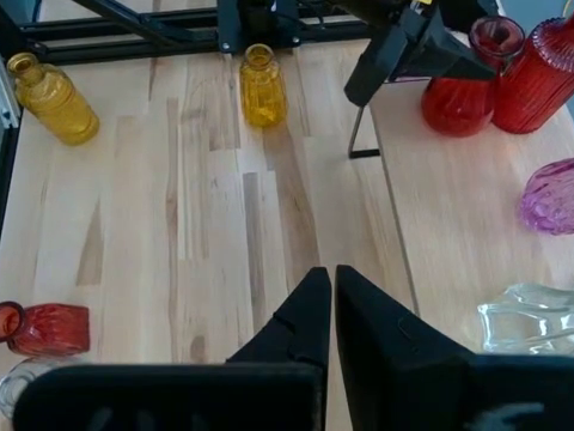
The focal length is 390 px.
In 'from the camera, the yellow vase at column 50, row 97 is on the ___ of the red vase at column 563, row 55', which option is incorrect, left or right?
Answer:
right
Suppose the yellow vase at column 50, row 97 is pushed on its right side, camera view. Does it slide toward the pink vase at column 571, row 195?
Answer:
no
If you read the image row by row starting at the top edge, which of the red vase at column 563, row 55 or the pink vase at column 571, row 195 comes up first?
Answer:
the red vase
